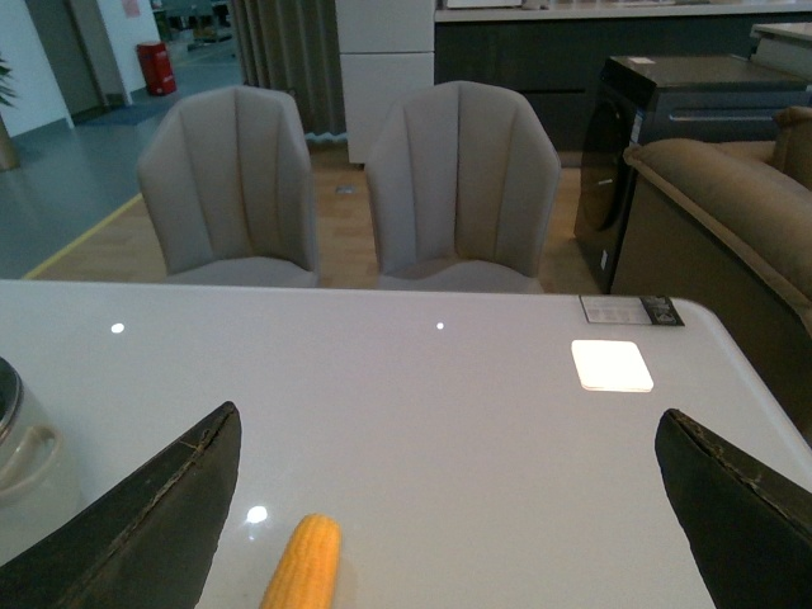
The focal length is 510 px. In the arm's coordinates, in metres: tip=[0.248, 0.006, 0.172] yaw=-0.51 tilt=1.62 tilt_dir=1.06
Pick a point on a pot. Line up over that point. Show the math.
Pot: at (41, 497)
Spot straight below the gripper: below the image
Error right in the image ≈ -0.313 m
Error up in the image ≈ 0.210 m
Image right, in the arm's axes = (cos(yaw), sin(yaw)) = (cos(-0.51), sin(-0.51)) = (0.873, -0.488)
Image up, in the arm's axes = (-sin(yaw), cos(yaw)) = (0.488, 0.873)
Move = error right × image right + error up × image up = -0.313 × (0.873, -0.488) + 0.210 × (0.488, 0.873) = (-0.171, 0.336) m
Goal = tip + move = (0.248, 0.006) + (-0.171, 0.336) = (0.077, 0.342) m
Distance to move = √((-0.171)² + 0.336²) = 0.377 m
Lined up to begin with (within 0.02 m)? 0.377 ≥ 0.02, so no
